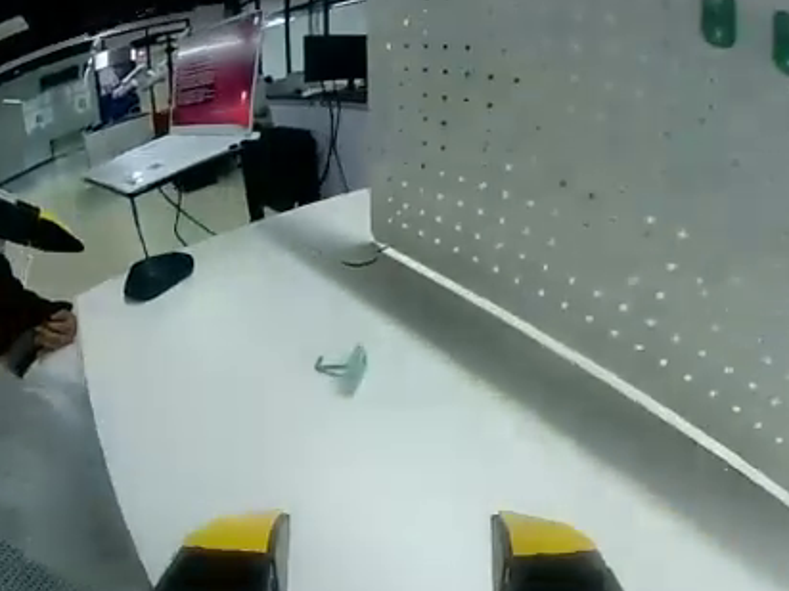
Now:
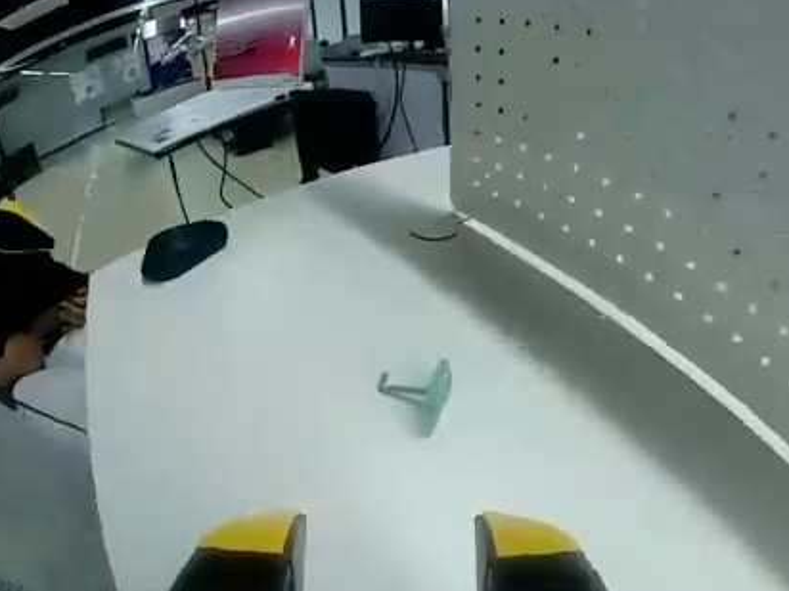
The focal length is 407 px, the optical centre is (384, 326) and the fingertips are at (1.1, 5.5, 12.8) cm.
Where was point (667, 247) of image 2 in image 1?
[551, 268]
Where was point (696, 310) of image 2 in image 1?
[579, 314]
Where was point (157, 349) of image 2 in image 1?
[146, 353]
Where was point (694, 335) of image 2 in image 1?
[580, 334]
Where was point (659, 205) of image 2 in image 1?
[548, 236]
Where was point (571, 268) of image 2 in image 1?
[473, 286]
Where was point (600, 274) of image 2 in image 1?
[497, 289]
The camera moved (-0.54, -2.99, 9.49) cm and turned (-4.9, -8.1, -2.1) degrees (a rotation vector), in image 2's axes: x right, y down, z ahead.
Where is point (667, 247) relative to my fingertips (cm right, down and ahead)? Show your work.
In image 1: (551, 268)
Lens distortion: too large to triangulate
Depth by eye: about 21.5 cm
Right of the camera: about 18.5 cm
Down from the camera: about -5.2 cm
Offset = (right, down, depth) - fingertips = (18.5, -5.2, 21.5) - (1.1, 5.5, 12.8) = (17.4, -10.7, 8.7) cm
Between the fingers? no
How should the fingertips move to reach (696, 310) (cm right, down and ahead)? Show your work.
In image 1: (579, 314)
Lens distortion: too large to triangulate
Depth by eye: about 21.1 cm
Right of the camera: about 20.7 cm
Down from the camera: about -1.0 cm
Offset = (right, down, depth) - fingertips = (20.7, -1.0, 21.1) - (1.1, 5.5, 12.8) = (19.6, -6.5, 8.3) cm
Between the fingers? no
